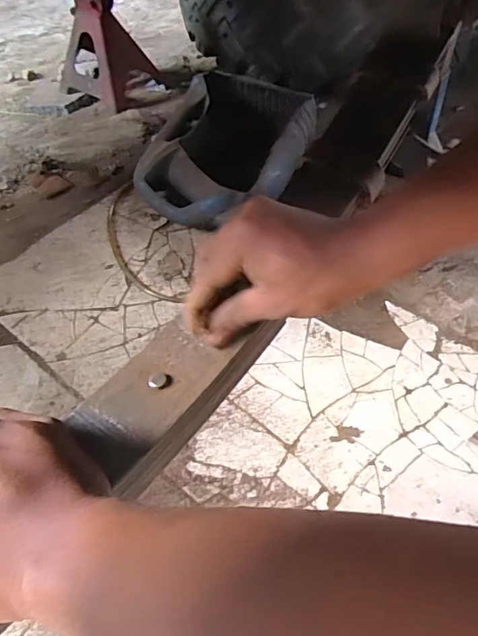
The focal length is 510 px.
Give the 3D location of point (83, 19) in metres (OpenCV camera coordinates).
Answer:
(-0.300, -0.578, 0.989)

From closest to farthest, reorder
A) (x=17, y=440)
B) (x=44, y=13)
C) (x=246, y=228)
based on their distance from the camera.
(x=17, y=440) → (x=246, y=228) → (x=44, y=13)

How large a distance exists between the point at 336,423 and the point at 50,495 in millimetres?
420

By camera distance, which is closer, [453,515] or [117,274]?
[453,515]

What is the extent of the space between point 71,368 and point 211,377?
1.186 ft

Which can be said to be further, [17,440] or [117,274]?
[117,274]

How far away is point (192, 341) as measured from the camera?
383mm

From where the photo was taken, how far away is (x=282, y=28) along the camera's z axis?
38.73 inches

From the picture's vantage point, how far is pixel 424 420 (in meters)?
0.611

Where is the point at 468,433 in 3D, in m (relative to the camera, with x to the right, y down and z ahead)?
(0.267, 0.135, 0.593)

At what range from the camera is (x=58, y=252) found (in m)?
0.799

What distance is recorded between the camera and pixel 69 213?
33.70 inches

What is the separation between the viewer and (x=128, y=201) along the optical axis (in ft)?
2.875

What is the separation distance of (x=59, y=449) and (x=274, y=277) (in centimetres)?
16.4

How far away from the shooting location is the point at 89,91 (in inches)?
42.06

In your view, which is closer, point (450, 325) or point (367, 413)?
point (367, 413)

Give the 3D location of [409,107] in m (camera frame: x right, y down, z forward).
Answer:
(0.159, -0.196, 0.477)

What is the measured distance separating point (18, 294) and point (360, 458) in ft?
1.726

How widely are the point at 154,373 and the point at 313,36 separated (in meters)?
0.878

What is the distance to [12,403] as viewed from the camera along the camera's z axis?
0.632 metres

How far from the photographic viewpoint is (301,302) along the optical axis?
13.29 inches

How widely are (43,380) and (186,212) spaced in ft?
1.060

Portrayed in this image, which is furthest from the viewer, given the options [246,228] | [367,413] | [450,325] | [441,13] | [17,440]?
[450,325]
